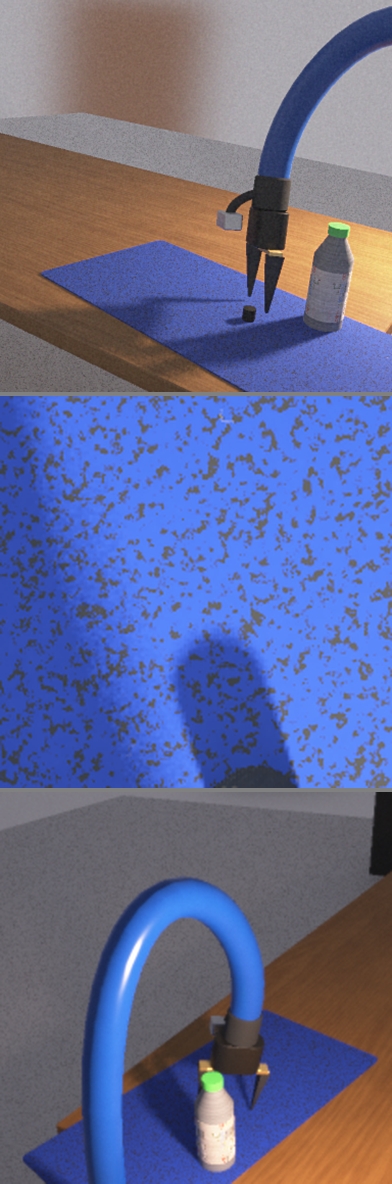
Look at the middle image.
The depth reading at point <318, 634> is 0.126 m.
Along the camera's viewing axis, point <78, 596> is 0.145 m out.
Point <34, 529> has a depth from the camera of 0.149 m.
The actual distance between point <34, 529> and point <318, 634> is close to 0.068 m.
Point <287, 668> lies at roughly 0.128 m from the camera.
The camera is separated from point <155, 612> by 0.138 m.
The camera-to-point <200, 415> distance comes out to 0.137 m.
